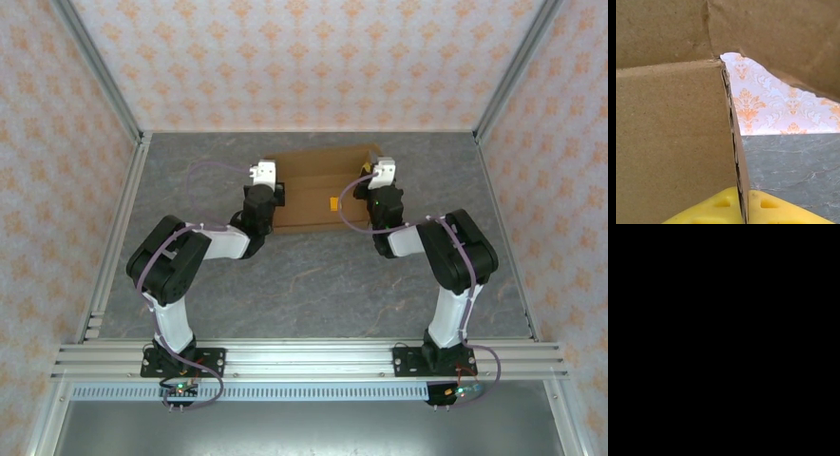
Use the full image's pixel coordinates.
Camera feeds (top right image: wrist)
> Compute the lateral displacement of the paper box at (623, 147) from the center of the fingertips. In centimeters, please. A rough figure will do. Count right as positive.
-5
